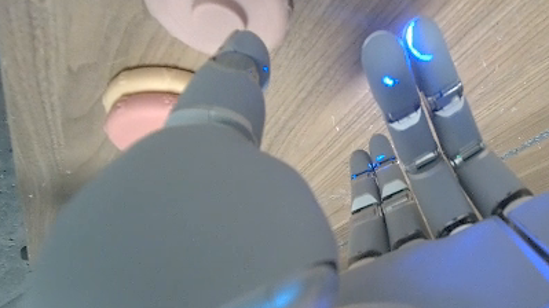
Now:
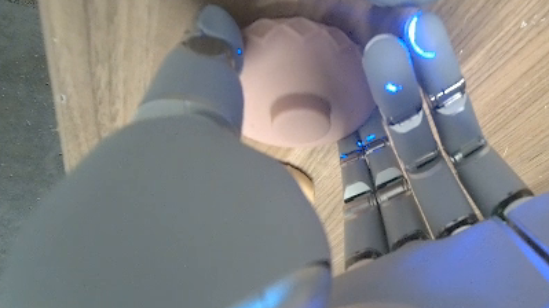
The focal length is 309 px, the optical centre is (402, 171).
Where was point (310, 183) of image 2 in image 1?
hidden
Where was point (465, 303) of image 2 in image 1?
moved
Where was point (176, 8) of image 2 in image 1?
out of view
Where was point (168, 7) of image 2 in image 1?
out of view
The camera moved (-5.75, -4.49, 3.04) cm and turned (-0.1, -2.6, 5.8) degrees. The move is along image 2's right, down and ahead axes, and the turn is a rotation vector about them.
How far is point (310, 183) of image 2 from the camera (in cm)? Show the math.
Same point in image 1: hidden, so can't triangulate
Depth ≈ 22.9 cm
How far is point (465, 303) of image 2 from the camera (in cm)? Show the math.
Same point in image 1: it moved, so can't triangulate
Depth ≈ 6.4 cm
